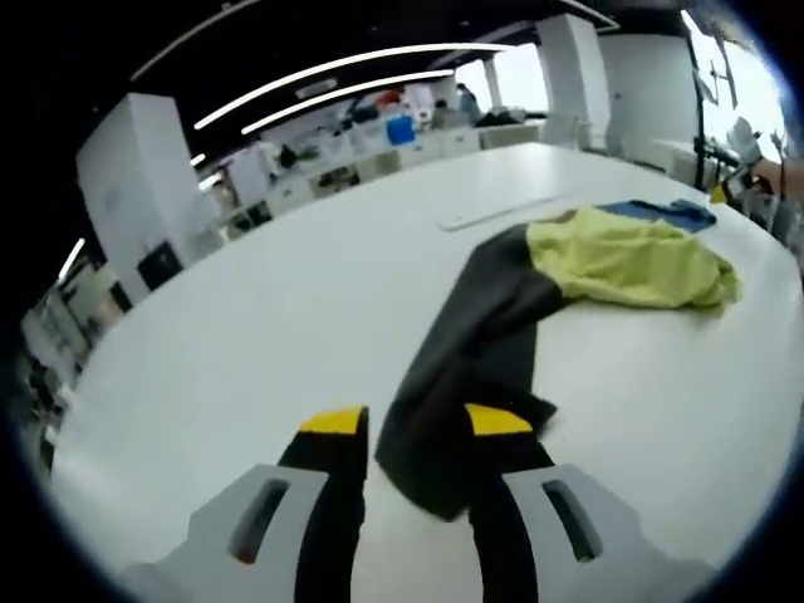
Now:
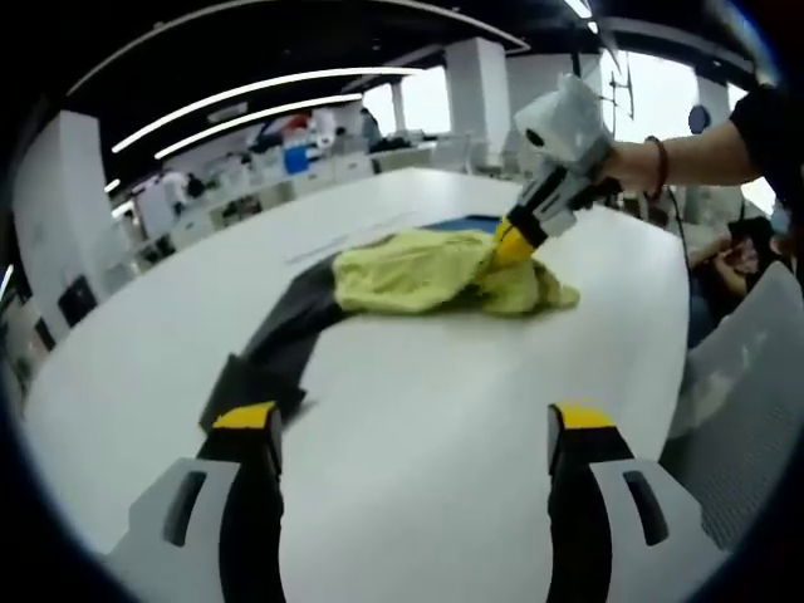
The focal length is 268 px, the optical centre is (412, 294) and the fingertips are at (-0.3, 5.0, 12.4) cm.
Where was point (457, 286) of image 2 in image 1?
[689, 284]
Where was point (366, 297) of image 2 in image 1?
[587, 282]
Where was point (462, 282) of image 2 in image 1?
[692, 279]
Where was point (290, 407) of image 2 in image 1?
[539, 424]
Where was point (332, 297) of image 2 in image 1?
[547, 279]
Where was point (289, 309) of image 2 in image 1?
[487, 291]
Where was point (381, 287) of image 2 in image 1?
[595, 272]
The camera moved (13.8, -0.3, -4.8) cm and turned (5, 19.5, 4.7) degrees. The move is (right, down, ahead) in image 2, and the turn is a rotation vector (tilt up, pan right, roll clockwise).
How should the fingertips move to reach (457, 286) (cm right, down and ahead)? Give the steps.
Match in image 1: (689, 284)
Lens distortion: too large to triangulate
Depth ≈ 29.2 cm
Right of the camera = (x - centre x) * depth / focal length = (457 - 412) * 29.2 / 268 = 4.9 cm
Down from the camera = (y - centre y) * depth / focal length = (286 - 294) * 29.2 / 268 = -0.9 cm
From the fingertips = (right, down, depth) - fingertips = (4.9, -0.9, 29.2) - (-0.3, 5.0, 12.4) = (5.2, -5.9, 16.8) cm
Would the fingertips close on that exact spot? no
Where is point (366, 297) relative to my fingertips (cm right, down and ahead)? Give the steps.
Match in image 1: (587, 282)
Lens distortion: too large to triangulate
Depth ≈ 30.3 cm
Right of the camera = (x - centre x) * depth / focal length = (366 - 412) * 30.3 / 268 = -5.2 cm
Down from the camera = (y - centre y) * depth / focal length = (297 - 294) * 30.3 / 268 = 0.3 cm
From the fingertips = (right, down, depth) - fingertips = (-5.2, 0.3, 30.3) - (-0.3, 5.0, 12.4) = (-4.9, -4.7, 17.9) cm
Would the fingertips close on that exact spot? no
